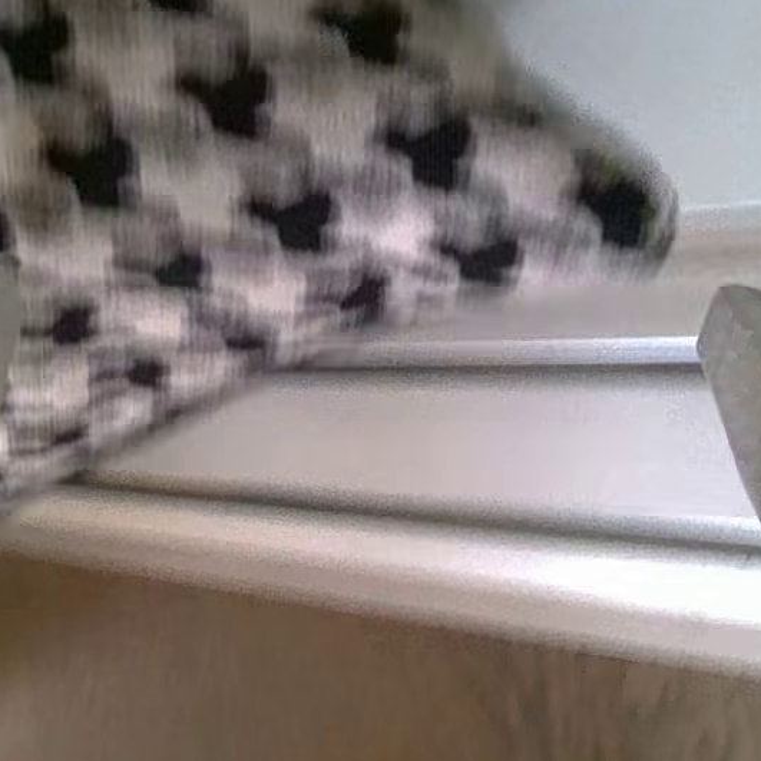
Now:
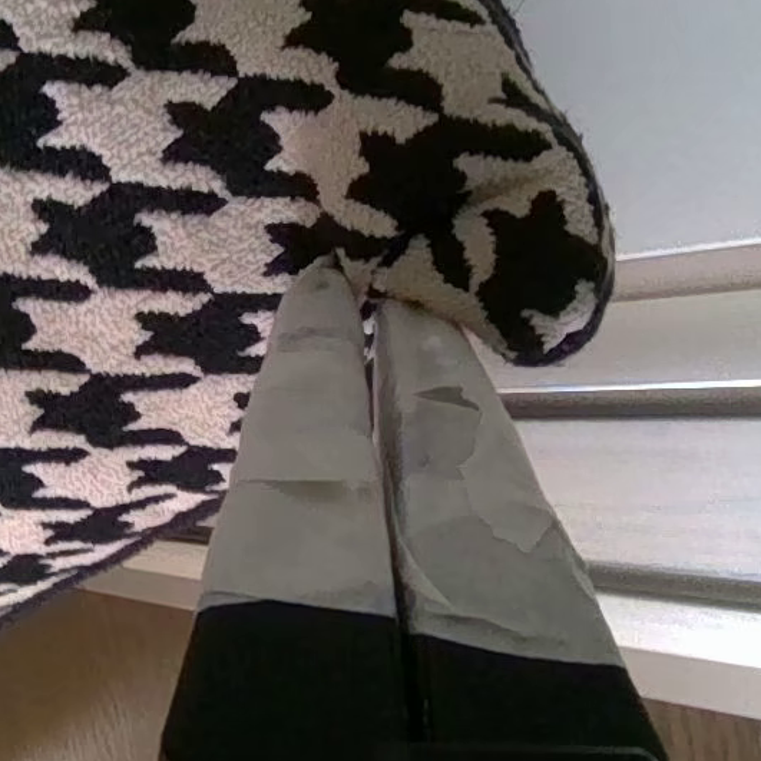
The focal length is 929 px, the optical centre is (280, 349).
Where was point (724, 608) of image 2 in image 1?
[591, 549]
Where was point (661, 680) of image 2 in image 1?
[535, 616]
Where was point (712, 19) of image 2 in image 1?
[606, 36]
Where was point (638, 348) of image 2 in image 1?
[530, 320]
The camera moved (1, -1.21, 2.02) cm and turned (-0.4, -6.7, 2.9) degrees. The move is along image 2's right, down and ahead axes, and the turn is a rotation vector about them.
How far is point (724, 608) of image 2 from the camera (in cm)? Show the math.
Same point in image 1: (591, 549)
Lens distortion: small
Corrected for the turn = (591, 549) rotated by (0.4, 6.7, -2.9) degrees = (727, 532)
Shift in y = 532 - 608 = -76 px
Pixels from centre = 532 - 349 = 183 px
Depth = (focal length * move down - pixels from centre * move ahead) / shift = (929 * (-1.21) - 183 * 2.02) / (-76) = (-1124.09 - 369.66) / (-76) = -1493.75 / (-76) = 19.7 cm
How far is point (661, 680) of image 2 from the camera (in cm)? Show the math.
Same point in image 1: (535, 616)
Lens distortion: small
Corrected for the turn = (535, 616) rotated by (0.4, 6.7, -2.9) degrees = (669, 603)
Shift in y = 603 - 680 = -77 px
Pixels from centre = 603 - 349 = 254 px
Depth = (focal length * move down - pixels from centre * move ahead) / shift = (929 * (-1.21) - 254 * 2.02) / (-77) = (-1124.09 - 513.08) / (-77) = -1637.17 / (-77) = 21.3 cm
